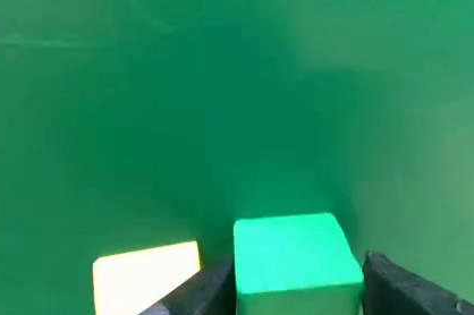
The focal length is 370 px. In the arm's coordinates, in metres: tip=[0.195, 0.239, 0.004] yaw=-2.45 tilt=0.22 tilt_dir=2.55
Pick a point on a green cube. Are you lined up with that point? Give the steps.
Green cube: at (296, 282)
Going straight down, the gripper lands at: (302, 266)
Offset right in the image ≈ -0.005 m
Offset up in the image ≈ 0.009 m, after correcting for the viewing angle (in raw pixels, the point is below the landing spot)
Image right, in the arm's axes = (cos(yaw), sin(yaw)) = (cos(-2.45), sin(-2.45)) = (-0.770, -0.638)
Image up, in the arm's axes = (-sin(yaw), cos(yaw)) = (0.638, -0.770)
Move = offset right * image right + offset up * image up = -0.005 * (-0.770, -0.638) + 0.009 * (0.638, -0.770) = (0.010, -0.004) m
Target = tip + move = (0.195, 0.239) + (0.010, -0.004) = (0.205, 0.235) m
Length of the move = sqrt(0.010^2 + (-0.004)^2) = 0.011 m
Lined up (within 0.02 m)? 0.011 < 0.02, so yes
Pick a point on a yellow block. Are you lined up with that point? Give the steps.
Yellow block: at (146, 282)
Going straight down, the gripper lands at: (302, 266)
Offset right in the image ≈ -0.047 m
Offset up in the image ≈ -0.004 m
Image right, in the arm's axes = (cos(yaw), sin(yaw)) = (cos(-2.45), sin(-2.45)) = (-0.770, -0.638)
Image up, in the arm's axes = (-sin(yaw), cos(yaw)) = (0.638, -0.770)
Move = offset right * image right + offset up * image up = -0.047 * (-0.770, -0.638) + (-0.004) * (0.638, -0.770) = (0.034, 0.033) m
Target = tip + move = (0.195, 0.239) + (0.034, 0.033) = (0.229, 0.272) m
Length of the move = sqrt(0.034^2 + 0.033^2) = 0.047 m
Lined up (within 0.02 m)? 0.047 >= 0.02, so no
